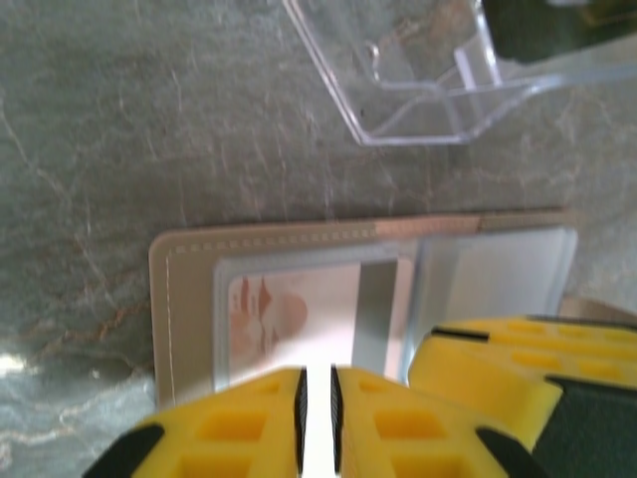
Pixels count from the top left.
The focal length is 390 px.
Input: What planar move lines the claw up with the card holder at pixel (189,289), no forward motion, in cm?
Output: left by 3.1 centimeters and up by 2.1 centimeters
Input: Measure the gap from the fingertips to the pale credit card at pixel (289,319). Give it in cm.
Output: 1.9 centimeters
